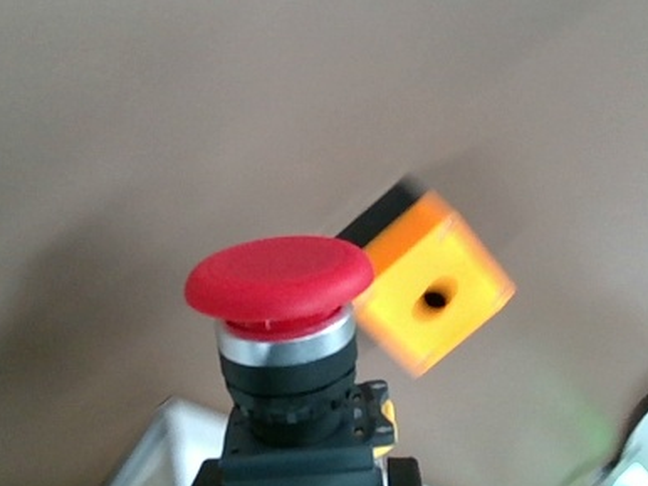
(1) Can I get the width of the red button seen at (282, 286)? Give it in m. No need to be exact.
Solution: 0.04 metres, roughly.
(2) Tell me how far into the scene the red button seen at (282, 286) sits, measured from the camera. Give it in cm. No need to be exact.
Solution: Around 13 centimetres.
